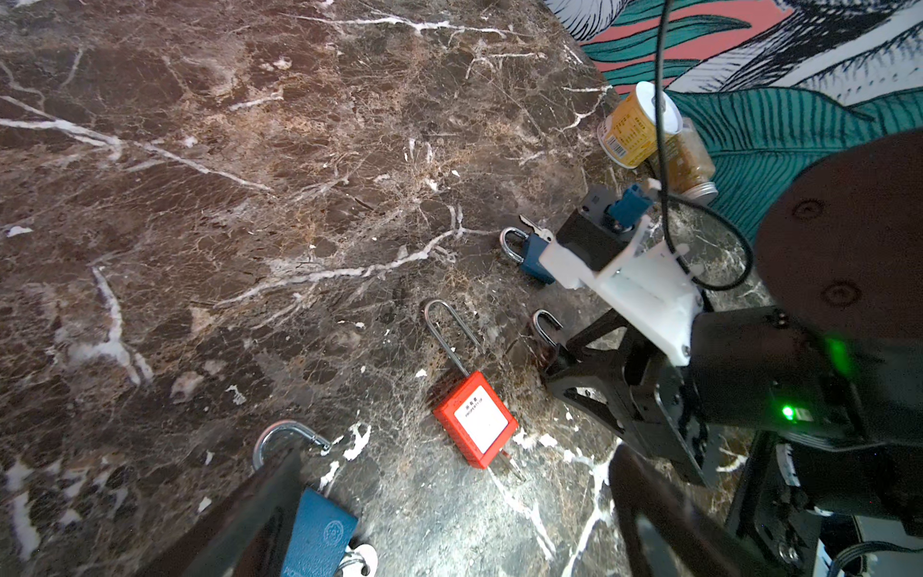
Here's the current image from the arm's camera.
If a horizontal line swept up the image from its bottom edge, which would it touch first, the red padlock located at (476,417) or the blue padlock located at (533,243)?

The red padlock.

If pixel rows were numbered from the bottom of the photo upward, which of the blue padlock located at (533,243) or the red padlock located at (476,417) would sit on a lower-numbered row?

The red padlock.

